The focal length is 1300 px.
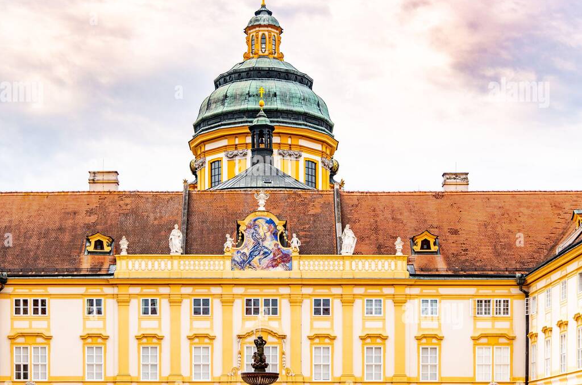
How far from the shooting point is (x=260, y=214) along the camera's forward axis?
189 feet

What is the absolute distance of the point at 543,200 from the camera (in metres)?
61.2

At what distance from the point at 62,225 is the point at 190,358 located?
8965 mm

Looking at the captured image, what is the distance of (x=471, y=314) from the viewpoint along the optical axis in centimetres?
5701

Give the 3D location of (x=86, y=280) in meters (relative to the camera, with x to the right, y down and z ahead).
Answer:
(-8.94, 3.87, 56.83)

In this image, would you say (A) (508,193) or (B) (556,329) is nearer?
(B) (556,329)

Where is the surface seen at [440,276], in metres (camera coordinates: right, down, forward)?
(6.56, 3.70, 57.17)

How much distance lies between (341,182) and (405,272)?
13.8 m

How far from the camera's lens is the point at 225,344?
56.5 m

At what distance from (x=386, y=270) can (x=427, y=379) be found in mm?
5057

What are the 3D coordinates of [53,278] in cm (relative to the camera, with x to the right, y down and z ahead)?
(-1040, 377, 5677)

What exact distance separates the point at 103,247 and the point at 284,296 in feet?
28.0

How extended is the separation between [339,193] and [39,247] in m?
14.2

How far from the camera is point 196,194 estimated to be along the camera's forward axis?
61579mm

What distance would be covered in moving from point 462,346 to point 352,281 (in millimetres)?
5565

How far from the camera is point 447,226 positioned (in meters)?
59.8

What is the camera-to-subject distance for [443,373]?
186 feet

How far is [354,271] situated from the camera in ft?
187

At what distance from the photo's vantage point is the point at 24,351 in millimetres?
56495
